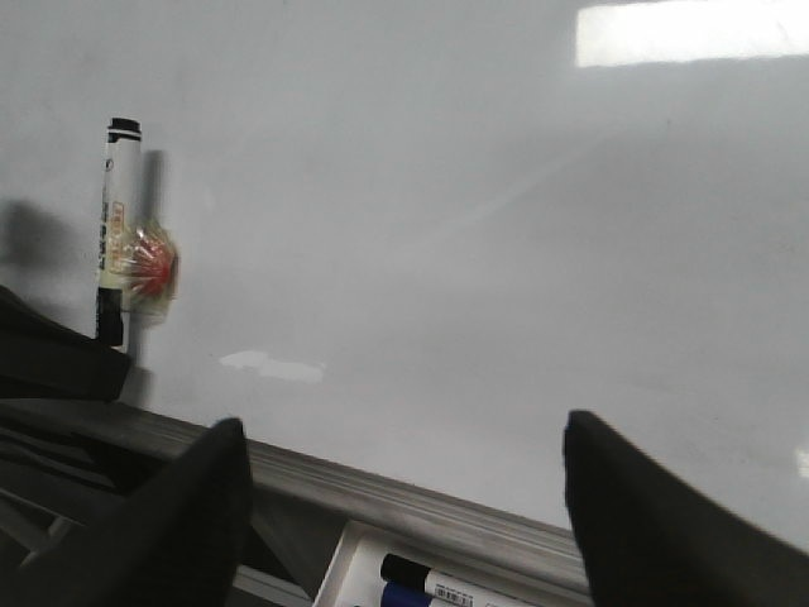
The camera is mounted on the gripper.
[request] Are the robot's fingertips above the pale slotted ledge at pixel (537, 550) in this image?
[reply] yes
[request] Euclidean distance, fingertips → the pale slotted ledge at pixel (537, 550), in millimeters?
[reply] approximately 153 millimeters
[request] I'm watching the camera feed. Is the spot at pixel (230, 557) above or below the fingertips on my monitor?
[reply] below
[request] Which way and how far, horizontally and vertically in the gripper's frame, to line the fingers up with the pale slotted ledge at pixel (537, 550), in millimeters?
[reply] 51 millimeters right; 110 millimeters down
